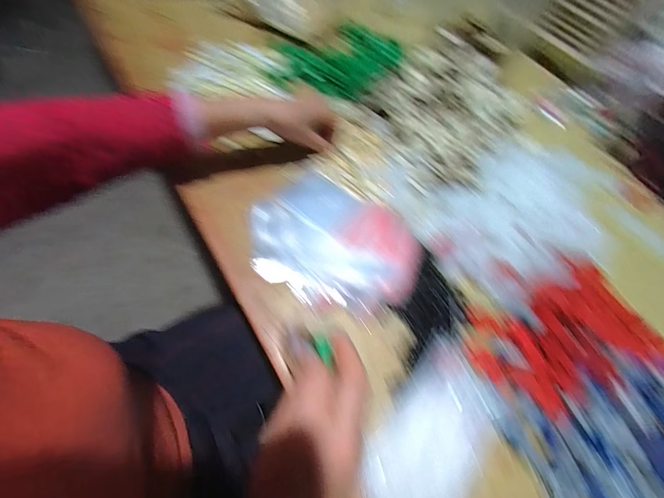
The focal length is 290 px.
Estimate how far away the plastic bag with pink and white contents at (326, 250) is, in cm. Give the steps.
Edge pixels: (251, 245), (422, 246)
Real size ~ 23.1 cm
Size in pixels = sqrt((422 - 251)**2 + (246 - 245)**2) = 171 px
Depth = focal length * real size / size in pixels = 290 * 23.1 / 171 = 39.2 cm
